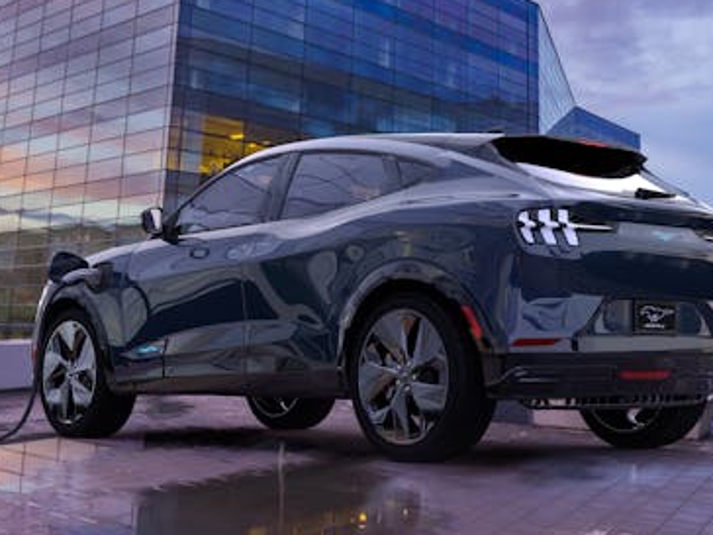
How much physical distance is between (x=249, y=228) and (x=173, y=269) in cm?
73

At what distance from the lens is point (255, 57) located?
37.4m

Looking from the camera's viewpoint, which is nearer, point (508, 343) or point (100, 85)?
point (508, 343)

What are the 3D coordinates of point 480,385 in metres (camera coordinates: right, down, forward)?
(0.69, 0.64, 4.43)

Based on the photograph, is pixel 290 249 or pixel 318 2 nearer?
pixel 290 249

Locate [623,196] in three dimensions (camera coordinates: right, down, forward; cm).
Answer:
(153, -40, 439)

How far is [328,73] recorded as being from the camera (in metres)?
40.1

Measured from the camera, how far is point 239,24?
36810 mm

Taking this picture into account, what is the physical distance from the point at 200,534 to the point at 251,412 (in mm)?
4896

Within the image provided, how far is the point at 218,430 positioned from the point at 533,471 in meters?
3.24

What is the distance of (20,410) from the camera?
9.30 m

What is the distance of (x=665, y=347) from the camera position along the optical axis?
4.40 meters

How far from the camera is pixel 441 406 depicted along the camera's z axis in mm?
4535

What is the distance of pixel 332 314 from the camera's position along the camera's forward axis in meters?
5.00

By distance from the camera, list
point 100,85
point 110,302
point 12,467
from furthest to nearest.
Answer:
point 100,85, point 110,302, point 12,467

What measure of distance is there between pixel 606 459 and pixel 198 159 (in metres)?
31.8

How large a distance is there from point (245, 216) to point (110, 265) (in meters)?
1.39

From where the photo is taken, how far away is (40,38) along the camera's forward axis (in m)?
43.4

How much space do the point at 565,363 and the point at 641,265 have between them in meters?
0.73

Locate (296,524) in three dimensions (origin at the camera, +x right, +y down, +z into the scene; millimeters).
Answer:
(-232, 1066, 3563)

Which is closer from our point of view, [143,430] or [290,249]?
[290,249]

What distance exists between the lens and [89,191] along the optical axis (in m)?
38.5

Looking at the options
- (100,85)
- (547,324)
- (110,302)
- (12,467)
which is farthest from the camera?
(100,85)
